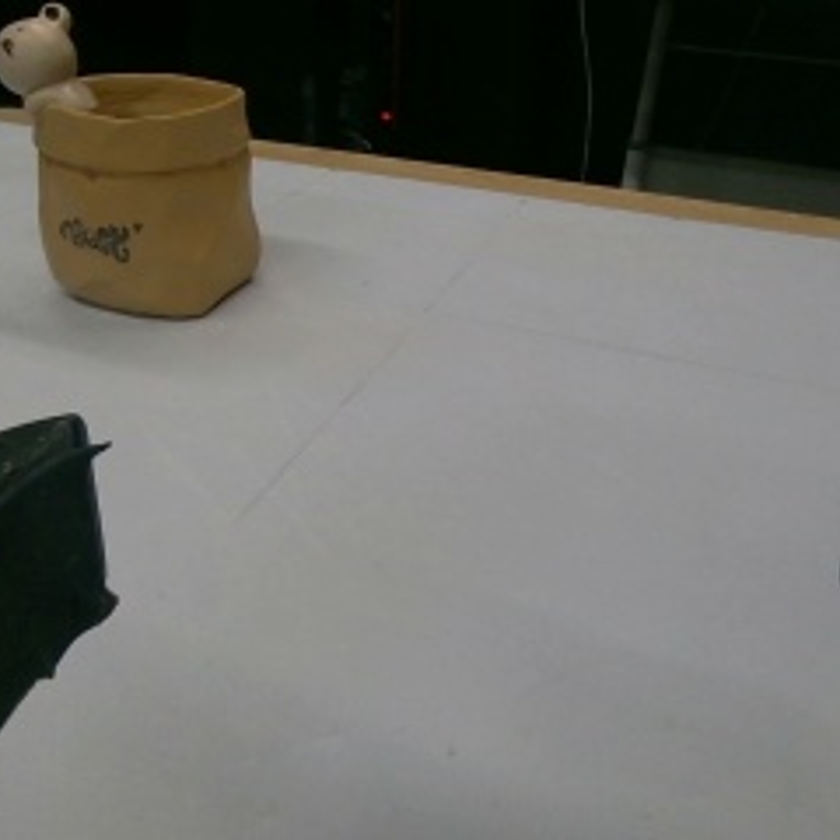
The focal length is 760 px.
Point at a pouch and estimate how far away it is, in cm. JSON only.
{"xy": [145, 194], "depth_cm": 26.8}
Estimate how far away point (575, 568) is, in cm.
19.1
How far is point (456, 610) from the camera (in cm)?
18.0
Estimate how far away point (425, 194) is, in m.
0.421
